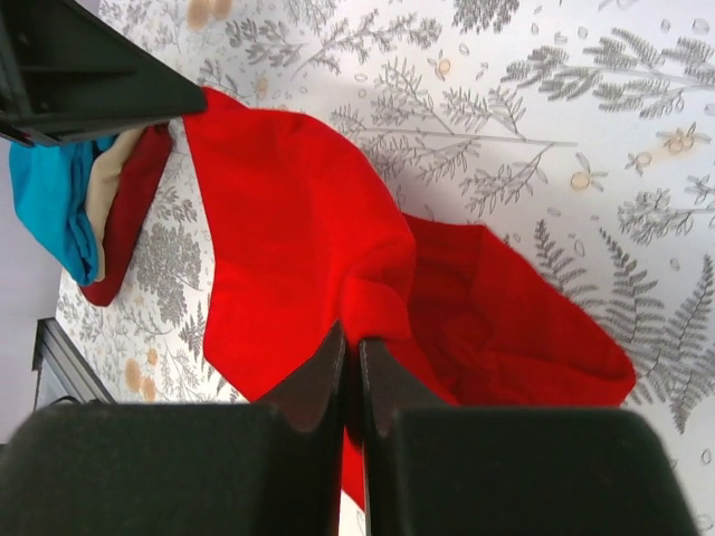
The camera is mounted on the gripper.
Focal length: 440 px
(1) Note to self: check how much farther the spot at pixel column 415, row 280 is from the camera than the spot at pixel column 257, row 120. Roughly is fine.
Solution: 0.04 meters
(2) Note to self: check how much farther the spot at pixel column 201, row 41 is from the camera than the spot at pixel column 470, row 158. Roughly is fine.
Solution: 0.17 meters
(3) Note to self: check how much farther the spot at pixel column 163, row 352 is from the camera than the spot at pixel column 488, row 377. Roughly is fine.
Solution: 0.24 meters
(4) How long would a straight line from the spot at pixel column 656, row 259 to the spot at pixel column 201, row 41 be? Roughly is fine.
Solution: 0.42 meters
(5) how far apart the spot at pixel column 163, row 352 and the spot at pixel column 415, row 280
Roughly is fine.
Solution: 0.33 meters
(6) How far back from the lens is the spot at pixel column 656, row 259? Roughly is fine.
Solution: 0.20 meters
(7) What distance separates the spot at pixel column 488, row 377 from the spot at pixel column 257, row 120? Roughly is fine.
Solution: 0.18 meters
